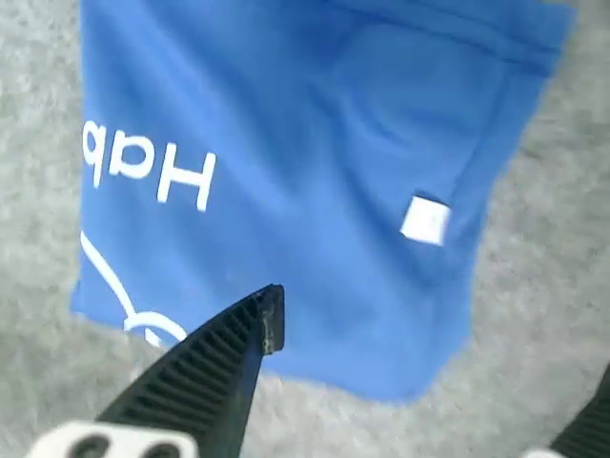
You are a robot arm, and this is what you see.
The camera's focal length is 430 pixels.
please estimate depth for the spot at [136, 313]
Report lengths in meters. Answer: Looks like 0.200 meters.
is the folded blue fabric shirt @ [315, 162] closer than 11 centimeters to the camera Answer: no
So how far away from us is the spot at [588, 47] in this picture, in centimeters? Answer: The spot at [588, 47] sits about 14.9 centimeters away.
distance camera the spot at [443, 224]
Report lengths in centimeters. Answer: The depth is 17.7 centimeters.
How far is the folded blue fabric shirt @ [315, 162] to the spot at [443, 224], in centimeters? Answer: Approximately 5.9 centimeters.
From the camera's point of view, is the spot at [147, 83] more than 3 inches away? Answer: yes
